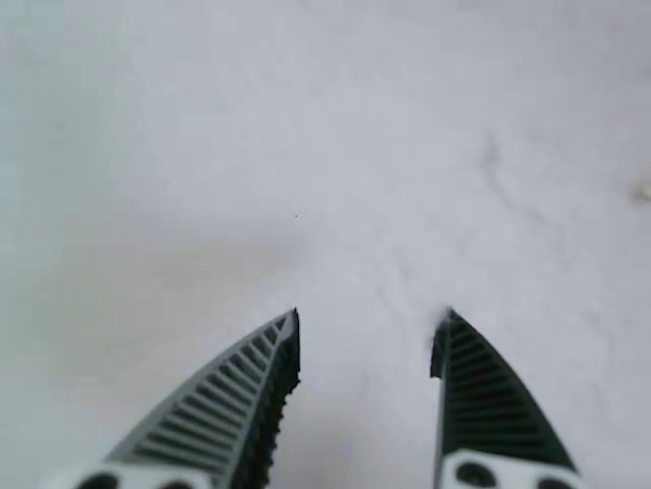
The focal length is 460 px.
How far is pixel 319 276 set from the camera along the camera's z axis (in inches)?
8.24

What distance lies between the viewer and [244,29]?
189 millimetres

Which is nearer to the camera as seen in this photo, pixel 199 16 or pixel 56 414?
pixel 199 16

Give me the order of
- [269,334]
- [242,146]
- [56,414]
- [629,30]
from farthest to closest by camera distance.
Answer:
[56,414] → [242,146] → [629,30] → [269,334]

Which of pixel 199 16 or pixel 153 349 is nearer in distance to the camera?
pixel 199 16

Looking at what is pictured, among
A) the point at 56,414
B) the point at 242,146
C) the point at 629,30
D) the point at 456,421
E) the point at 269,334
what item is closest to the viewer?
the point at 456,421

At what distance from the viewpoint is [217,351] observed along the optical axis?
0.231m

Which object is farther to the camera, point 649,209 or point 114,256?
point 114,256

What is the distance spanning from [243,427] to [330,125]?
134mm

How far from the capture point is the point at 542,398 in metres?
0.200

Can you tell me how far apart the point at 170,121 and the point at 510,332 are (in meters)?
0.174

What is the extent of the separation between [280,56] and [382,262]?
0.096 m

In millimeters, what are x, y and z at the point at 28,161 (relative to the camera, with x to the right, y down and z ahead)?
(-146, -41, 227)

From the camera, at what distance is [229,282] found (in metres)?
0.220

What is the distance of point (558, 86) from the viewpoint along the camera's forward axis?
0.557 ft

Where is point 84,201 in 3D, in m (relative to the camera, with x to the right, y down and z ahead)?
(-0.118, -0.021, 0.226)

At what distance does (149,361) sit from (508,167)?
0.197 metres

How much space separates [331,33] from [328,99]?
2.5 cm

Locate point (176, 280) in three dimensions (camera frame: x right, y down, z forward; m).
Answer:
(-0.073, 0.018, 0.226)

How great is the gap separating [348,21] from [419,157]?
0.060 m

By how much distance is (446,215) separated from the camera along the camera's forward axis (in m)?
0.190

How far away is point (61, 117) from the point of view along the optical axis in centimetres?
21.7

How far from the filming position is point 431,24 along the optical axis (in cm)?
17.4
